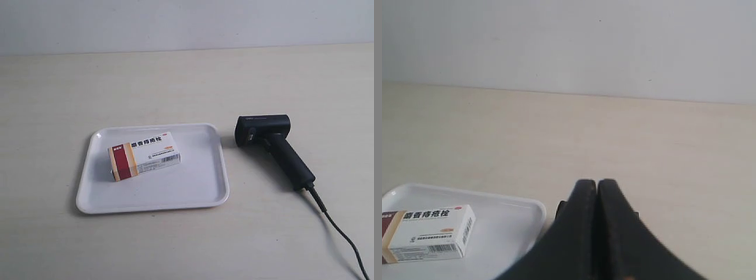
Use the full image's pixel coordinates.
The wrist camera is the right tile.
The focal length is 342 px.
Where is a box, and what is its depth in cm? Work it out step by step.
Position in the image: (425, 233)
Opposite edges: (421, 210), (426, 260)
Apparent size = √((426 - 421)² + (260 - 210)²) = 50 px
Real size ≈ 6.3 cm
Depth = focal length · real size / apparent size = 342 · 6.3 / 50 = 43.1 cm
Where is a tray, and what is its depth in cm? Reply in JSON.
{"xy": [508, 223], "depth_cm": 46.5}
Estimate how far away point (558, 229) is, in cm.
8.4
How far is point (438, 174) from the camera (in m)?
0.565
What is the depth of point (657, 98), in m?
0.695
